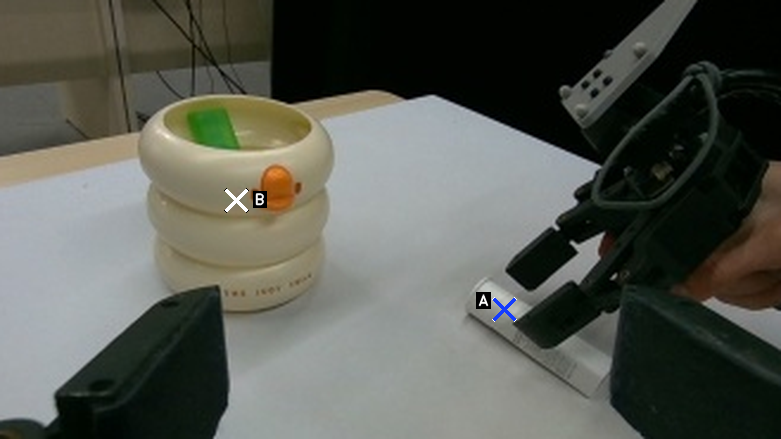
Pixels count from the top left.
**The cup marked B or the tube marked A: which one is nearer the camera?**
cup

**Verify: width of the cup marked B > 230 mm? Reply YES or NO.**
NO

